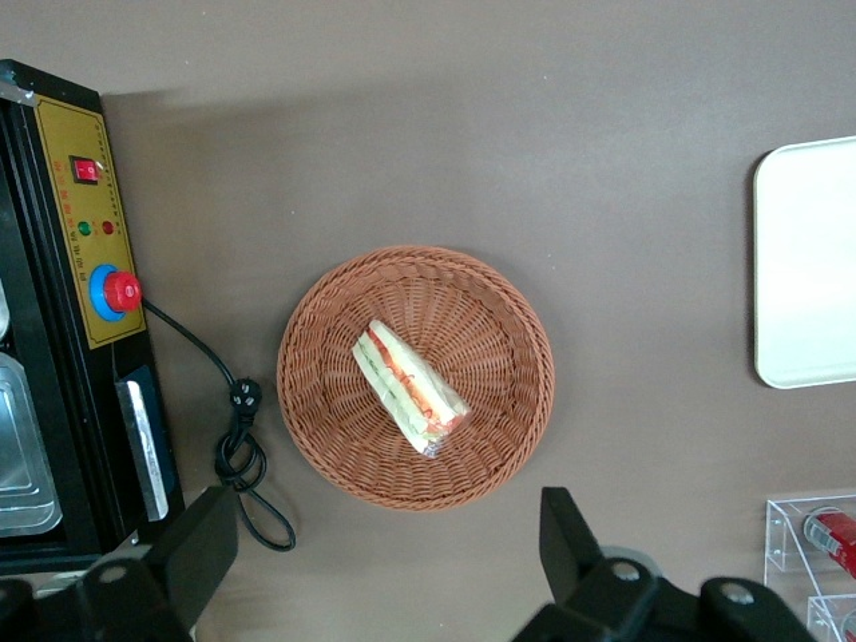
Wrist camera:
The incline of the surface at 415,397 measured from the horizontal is 42°.
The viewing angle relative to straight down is 11°.
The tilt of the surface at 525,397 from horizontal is 60°.
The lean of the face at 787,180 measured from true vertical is 88°.
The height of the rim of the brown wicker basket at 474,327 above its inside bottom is 1.7 in.
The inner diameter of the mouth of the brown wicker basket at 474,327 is 10.8 in.
